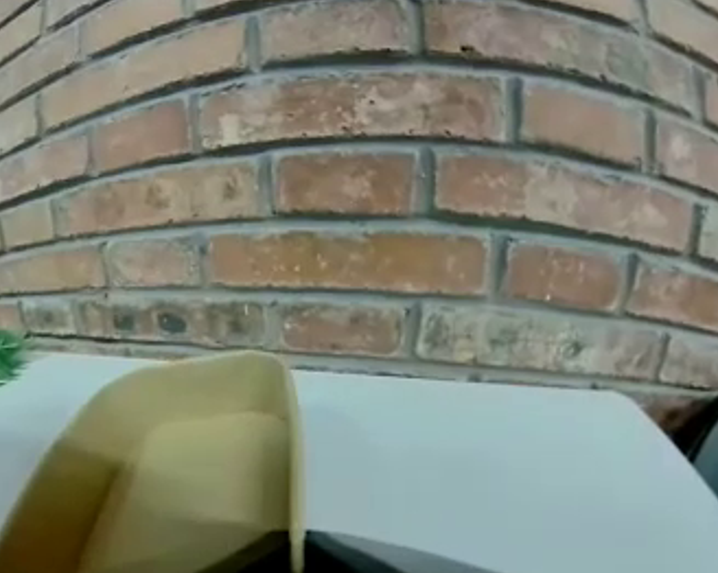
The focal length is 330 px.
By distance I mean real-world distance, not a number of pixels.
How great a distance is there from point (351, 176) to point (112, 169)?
21.6 centimetres

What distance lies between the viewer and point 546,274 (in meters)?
0.26

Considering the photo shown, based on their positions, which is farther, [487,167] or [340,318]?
[340,318]

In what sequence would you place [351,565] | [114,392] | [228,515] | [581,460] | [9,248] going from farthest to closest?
[9,248] > [581,460] > [114,392] > [228,515] > [351,565]

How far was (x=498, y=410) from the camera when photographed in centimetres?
24.0

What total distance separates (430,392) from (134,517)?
22.6cm

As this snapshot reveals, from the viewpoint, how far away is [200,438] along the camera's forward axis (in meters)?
0.15

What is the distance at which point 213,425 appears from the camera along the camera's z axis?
15.9cm

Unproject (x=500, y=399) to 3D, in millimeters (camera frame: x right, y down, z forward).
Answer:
(117, 86, 254)

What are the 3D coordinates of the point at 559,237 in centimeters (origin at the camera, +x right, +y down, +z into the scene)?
(15.3, -4.2, 24.8)

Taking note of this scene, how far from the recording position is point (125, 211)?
0.26m

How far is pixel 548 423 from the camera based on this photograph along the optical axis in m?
0.23

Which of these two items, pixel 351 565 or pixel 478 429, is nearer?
pixel 351 565

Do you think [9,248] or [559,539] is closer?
[559,539]

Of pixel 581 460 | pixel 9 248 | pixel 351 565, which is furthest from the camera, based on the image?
pixel 9 248

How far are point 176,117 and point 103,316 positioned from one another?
216mm

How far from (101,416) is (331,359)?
19.0cm

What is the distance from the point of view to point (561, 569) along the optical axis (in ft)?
0.37

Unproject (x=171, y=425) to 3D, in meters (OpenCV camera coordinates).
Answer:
(-0.106, 0.076, 0.156)

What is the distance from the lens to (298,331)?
28.1cm

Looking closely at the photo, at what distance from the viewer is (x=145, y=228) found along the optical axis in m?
0.27

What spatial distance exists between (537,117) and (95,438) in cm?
34.6

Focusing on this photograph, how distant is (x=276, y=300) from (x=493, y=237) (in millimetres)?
178
